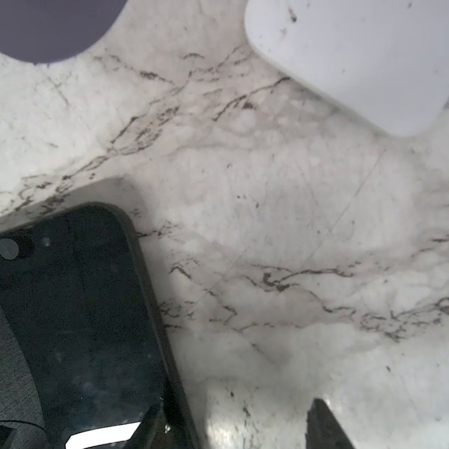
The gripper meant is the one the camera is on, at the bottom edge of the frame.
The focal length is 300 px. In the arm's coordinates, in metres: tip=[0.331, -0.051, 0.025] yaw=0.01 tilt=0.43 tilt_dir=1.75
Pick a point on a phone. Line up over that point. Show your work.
Phone: at (48, 291)
Going straight down, the gripper lands at: (225, 400)
Gap right in the image ~ -0.060 m
Gap up in the image ~ 0.039 m
Image right, in the arm's axes = (cos(yaw), sin(yaw)) = (cos(0.01), sin(0.01)) = (1.000, 0.010)
Image up, in the arm's axes = (-sin(yaw), cos(yaw)) = (-0.010, 1.000)
Move = gap right * image right + gap up * image up = -0.060 * (1.000, 0.010) + 0.039 * (-0.010, 1.000) = (-0.060, 0.038) m
New position = tip + move = (0.331, -0.051) + (-0.060, 0.038) = (0.271, -0.013) m
Distance to move = sqrt((-0.060)**2 + 0.038**2) = 0.071 m
Lined up already (within 0.02 m)? 0.071 >= 0.02, so no
